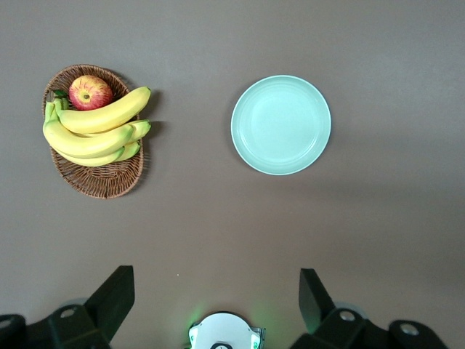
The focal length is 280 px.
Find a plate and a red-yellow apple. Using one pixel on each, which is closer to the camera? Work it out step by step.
Plate: at (281, 115), depth ≈ 57.9 cm
Red-yellow apple: at (89, 92), depth ≈ 52.5 cm
Comparison: 52.5 < 57.9
Answer: red-yellow apple
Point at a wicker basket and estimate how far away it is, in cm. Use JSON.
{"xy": [110, 181], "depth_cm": 63.6}
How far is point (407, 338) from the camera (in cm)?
9.1
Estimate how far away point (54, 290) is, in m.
0.750
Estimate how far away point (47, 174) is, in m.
0.655
